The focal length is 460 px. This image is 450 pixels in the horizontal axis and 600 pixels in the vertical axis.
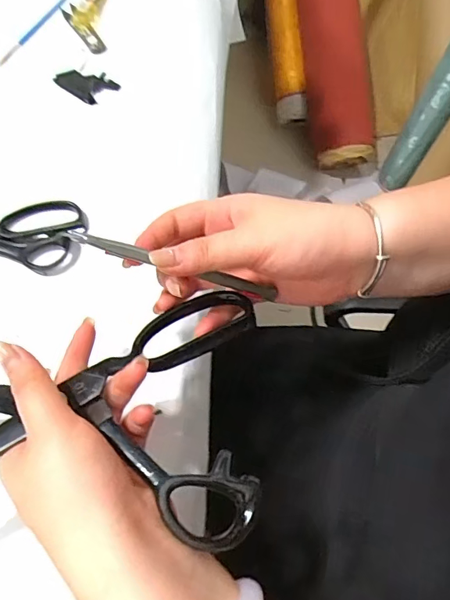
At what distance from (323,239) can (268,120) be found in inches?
48.59

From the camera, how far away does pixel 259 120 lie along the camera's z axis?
53.77 inches

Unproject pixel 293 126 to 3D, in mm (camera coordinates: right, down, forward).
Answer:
(214, -539, 1439)

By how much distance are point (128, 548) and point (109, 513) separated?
0.017 m

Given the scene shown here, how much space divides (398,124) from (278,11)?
488mm

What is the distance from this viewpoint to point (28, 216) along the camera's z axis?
0.415 meters

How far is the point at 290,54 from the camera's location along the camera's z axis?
1.354m

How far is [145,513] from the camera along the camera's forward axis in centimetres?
22.7

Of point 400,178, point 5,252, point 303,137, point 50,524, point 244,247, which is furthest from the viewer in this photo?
point 303,137

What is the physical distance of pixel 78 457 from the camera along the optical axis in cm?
22.4

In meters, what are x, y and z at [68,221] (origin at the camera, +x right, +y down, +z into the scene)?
(-0.139, -0.070, 0.412)

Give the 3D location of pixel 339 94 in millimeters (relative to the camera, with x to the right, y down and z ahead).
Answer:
(332, -598, 1347)

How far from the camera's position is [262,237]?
0.284 meters

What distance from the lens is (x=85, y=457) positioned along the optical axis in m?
0.225

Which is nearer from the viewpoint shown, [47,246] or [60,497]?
[60,497]

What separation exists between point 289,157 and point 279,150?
37 millimetres

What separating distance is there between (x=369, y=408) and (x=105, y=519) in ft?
0.877

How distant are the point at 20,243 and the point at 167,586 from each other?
1.008ft

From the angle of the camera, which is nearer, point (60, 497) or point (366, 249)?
point (60, 497)

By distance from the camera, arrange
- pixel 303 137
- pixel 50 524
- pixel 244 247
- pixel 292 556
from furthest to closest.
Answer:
pixel 303 137, pixel 292 556, pixel 244 247, pixel 50 524

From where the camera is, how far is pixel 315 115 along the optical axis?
141.0 centimetres

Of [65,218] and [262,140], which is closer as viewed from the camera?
[65,218]

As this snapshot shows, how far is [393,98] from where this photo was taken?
4.567 ft
